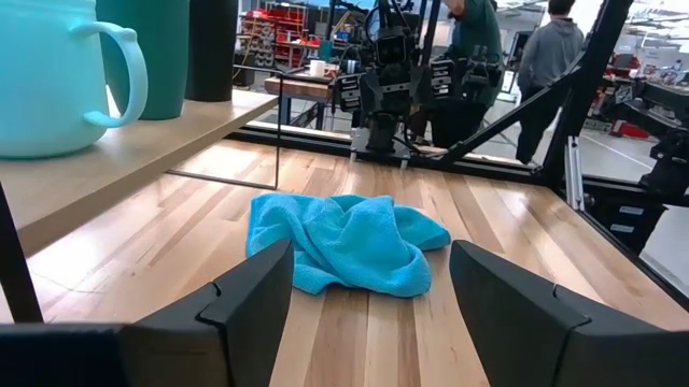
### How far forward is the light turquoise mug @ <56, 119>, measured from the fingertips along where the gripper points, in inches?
4.1 inches

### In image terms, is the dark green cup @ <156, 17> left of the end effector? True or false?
true

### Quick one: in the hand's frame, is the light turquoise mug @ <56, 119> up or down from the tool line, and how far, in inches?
1.1 inches up

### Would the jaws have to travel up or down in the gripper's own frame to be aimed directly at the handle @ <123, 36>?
up

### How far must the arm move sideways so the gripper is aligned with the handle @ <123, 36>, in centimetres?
13.3 centimetres to the left

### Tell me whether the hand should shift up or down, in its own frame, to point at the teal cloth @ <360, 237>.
down

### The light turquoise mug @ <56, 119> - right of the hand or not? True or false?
false

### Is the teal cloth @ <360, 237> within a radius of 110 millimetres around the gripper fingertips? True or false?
false

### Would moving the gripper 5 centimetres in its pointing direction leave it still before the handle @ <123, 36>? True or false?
true

